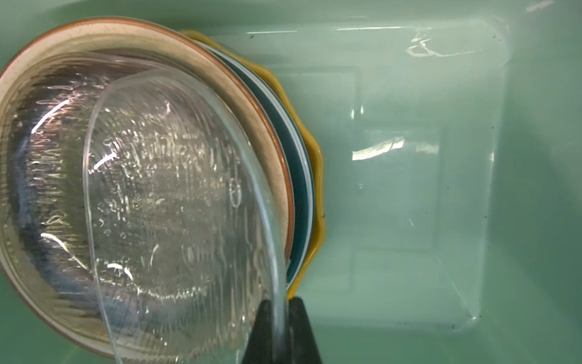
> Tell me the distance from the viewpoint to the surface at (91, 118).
0.128 meters
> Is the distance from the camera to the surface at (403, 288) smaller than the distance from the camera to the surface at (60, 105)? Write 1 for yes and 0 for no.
0
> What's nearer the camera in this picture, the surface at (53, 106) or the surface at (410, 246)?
the surface at (53, 106)
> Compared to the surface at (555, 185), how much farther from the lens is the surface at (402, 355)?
0.046 meters
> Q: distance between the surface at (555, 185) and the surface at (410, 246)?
0.084 meters
